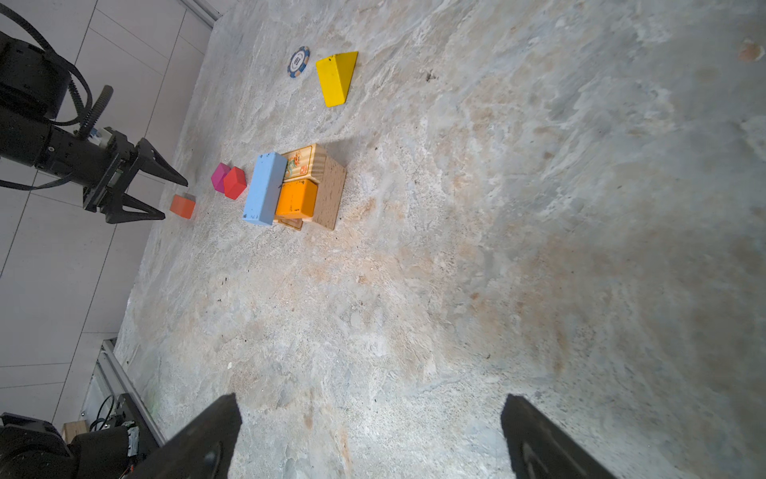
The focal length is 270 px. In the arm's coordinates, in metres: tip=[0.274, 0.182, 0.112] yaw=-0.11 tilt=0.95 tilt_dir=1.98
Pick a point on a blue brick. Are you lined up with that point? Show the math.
Blue brick: at (265, 189)
Where the gripper would land if it went straight down: (455, 384)
Gap right in the picture ~ -0.131 m
Gap up in the picture ~ 0.147 m
Picture right, in the arm's axes = (cos(yaw), sin(yaw)) = (cos(-0.11), sin(-0.11)) = (0.994, -0.110)
Picture up, in the arm's axes = (-sin(yaw), cos(yaw)) = (0.110, 0.994)
Move = gap right * picture right + gap up * picture up = -0.131 * (0.994, -0.110) + 0.147 * (0.110, 0.994) = (-0.114, 0.161) m
Target = tip + move = (0.274, 0.182) + (-0.114, 0.161) = (0.160, 0.343) m
Distance to move = sqrt((-0.114)**2 + 0.161**2) = 0.197 m
Lined up (within 0.02 m)? 0.197 >= 0.02, so no
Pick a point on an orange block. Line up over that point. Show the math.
Orange block: at (297, 199)
Where the gripper would land if it went straight down: (455, 384)
Gap right in the picture ~ -0.108 m
Gap up in the picture ~ 0.136 m
Picture right, in the arm's axes = (cos(yaw), sin(yaw)) = (cos(-0.11), sin(-0.11)) = (0.994, -0.110)
Picture up, in the arm's axes = (-sin(yaw), cos(yaw)) = (0.110, 0.994)
Move = gap right * picture right + gap up * picture up = -0.108 * (0.994, -0.110) + 0.136 * (0.110, 0.994) = (-0.092, 0.147) m
Target = tip + move = (0.274, 0.182) + (-0.092, 0.147) = (0.182, 0.329) m
Distance to move = sqrt((-0.092)**2 + 0.147**2) = 0.173 m
Already lined up (within 0.02 m)? 0.173 >= 0.02, so no
